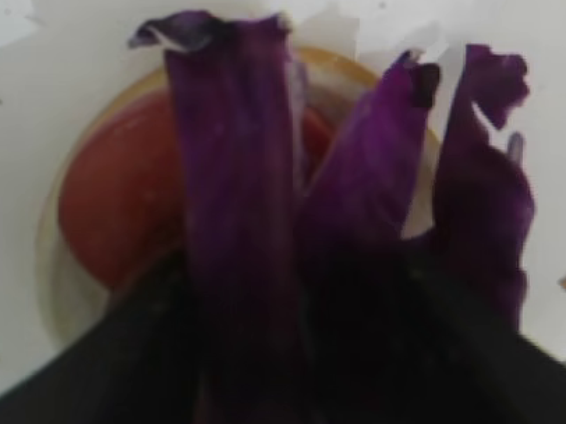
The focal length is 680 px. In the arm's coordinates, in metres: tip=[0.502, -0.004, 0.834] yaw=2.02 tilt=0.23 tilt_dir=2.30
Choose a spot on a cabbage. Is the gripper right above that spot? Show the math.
Cabbage: at (321, 301)
Spot straight below the gripper: (299, 300)
Error right in the picture ~ 0.003 m
Error up in the picture ~ 0.002 m
Picture right, in the arm's axes = (cos(yaw), sin(yaw)) = (cos(2.02), sin(2.02)) = (-0.434, 0.901)
Picture up, in the arm's axes = (-sin(yaw), cos(yaw)) = (-0.901, -0.434)
Move = error right * picture right + error up * picture up = 0.003 * (-0.434, 0.901) + 0.002 * (-0.901, -0.434) = (-0.003, 0.002) m
New position = tip + move = (0.502, -0.004) + (-0.003, 0.002) = (0.499, -0.002) m
Length of the move = sqrt((-0.003)**2 + 0.002**2) = 0.004 m
Lined up (within 0.02 m)? 0.004 < 0.02, so yes
